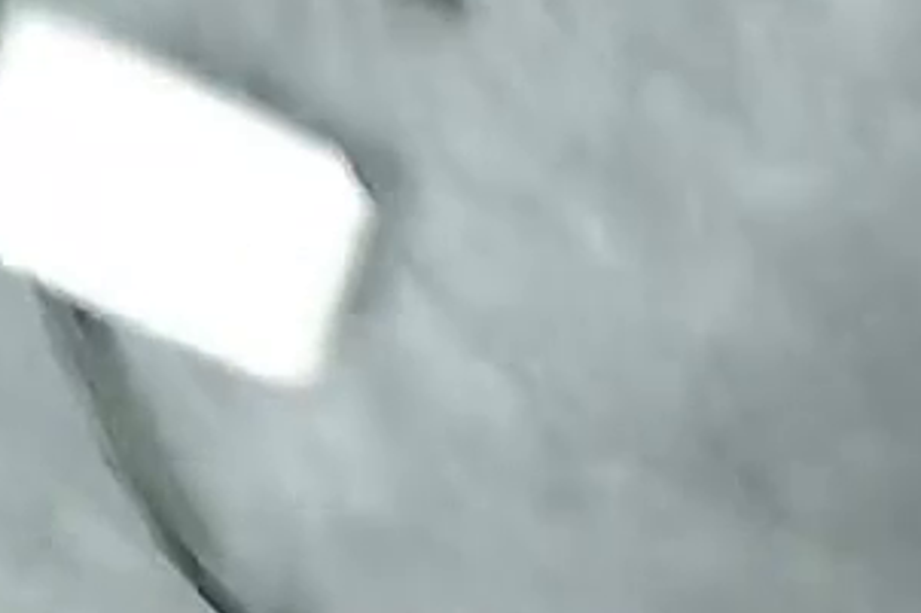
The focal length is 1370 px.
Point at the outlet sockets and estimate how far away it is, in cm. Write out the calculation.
Pixel: (144, 190)
Edges: (79, 304), (186, 72)
Apparent size = sqrt((186 - 79)**2 + (304 - 72)**2) = 255 px
Physical size ~ 3.6 cm
Distance = focal length * physical size / apparent size = 1370 * 3.6 / 255 = 19.3 cm
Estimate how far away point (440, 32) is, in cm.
20.8
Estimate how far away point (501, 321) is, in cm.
21.6
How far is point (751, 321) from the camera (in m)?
0.222
